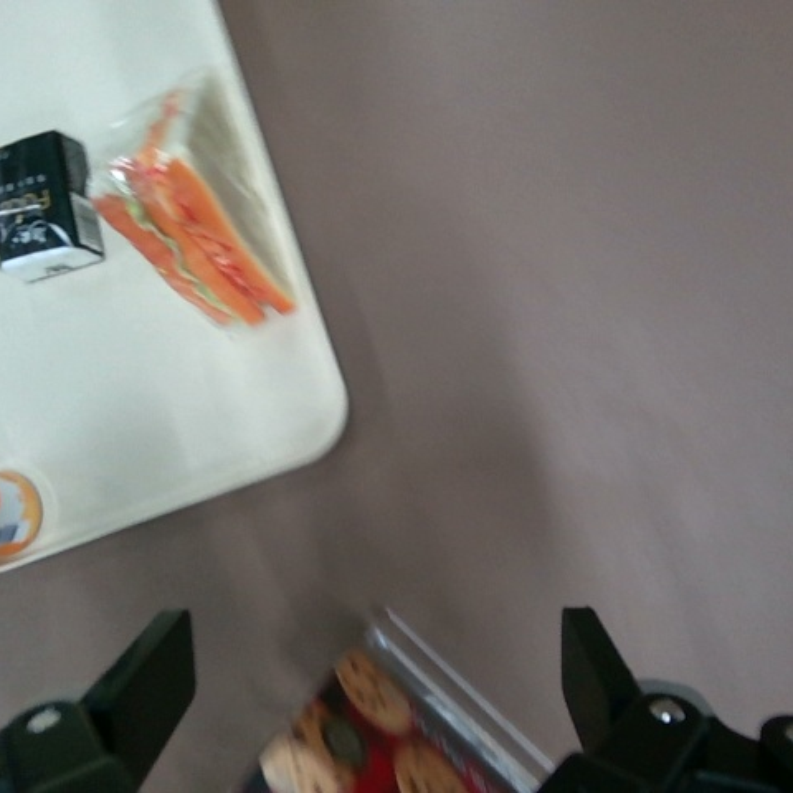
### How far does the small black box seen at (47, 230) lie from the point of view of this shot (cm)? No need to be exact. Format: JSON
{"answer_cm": 36}

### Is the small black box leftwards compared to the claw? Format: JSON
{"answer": true}

